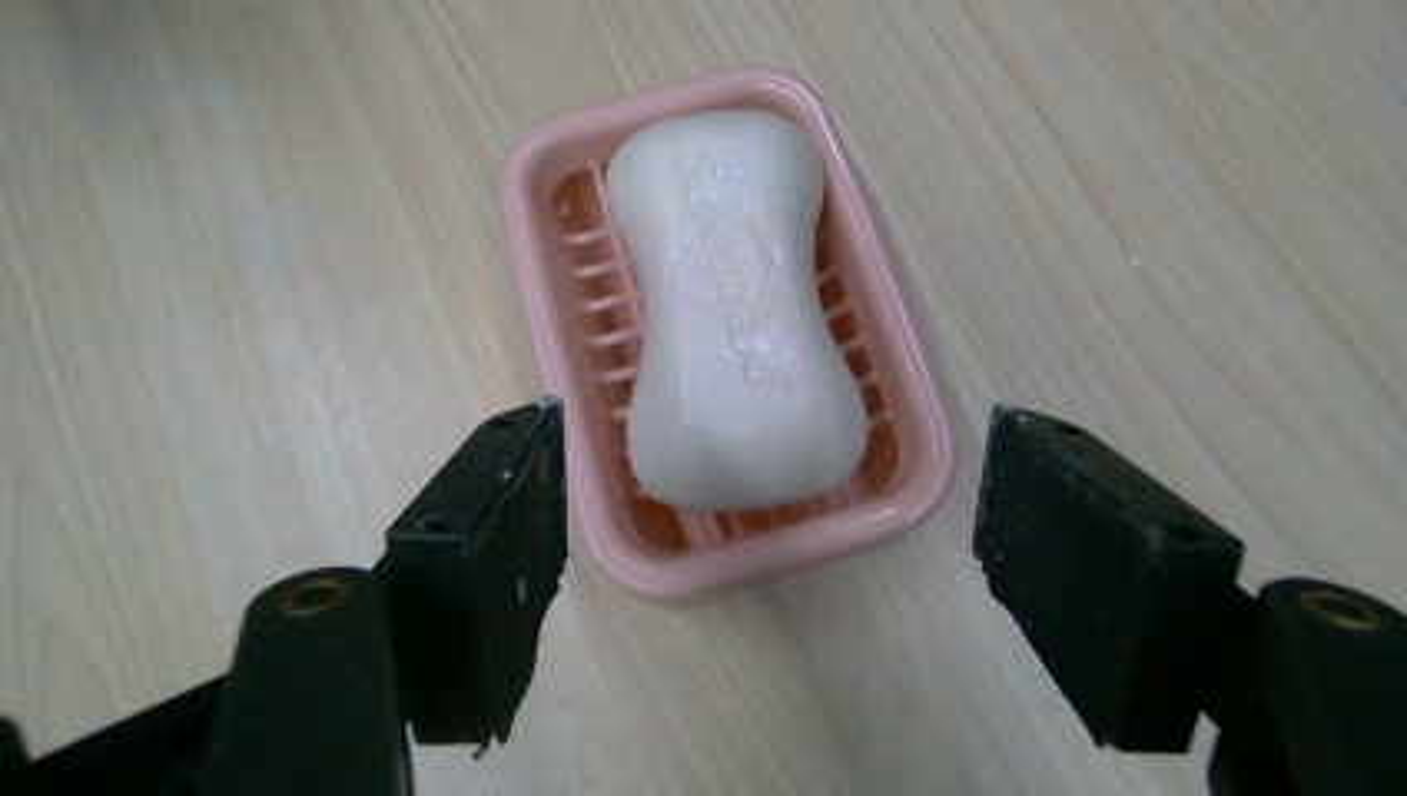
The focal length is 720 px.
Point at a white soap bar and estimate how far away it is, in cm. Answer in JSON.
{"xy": [731, 316], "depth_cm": 14.7}
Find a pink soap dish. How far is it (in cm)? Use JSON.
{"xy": [907, 399], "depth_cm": 16.2}
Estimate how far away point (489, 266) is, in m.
0.204
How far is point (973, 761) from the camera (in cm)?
16.9
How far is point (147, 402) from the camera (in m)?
0.196
